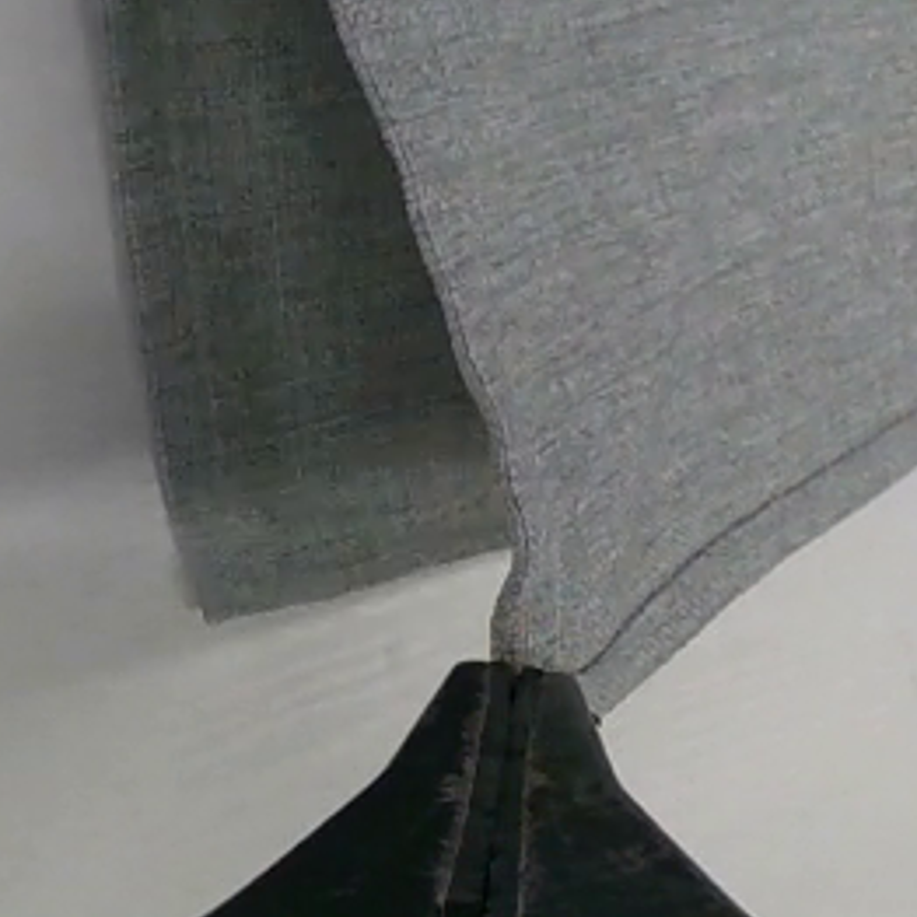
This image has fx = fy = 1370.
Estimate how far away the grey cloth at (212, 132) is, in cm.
17.5
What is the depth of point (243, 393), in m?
0.18
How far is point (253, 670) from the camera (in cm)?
19.8
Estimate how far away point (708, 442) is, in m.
0.22
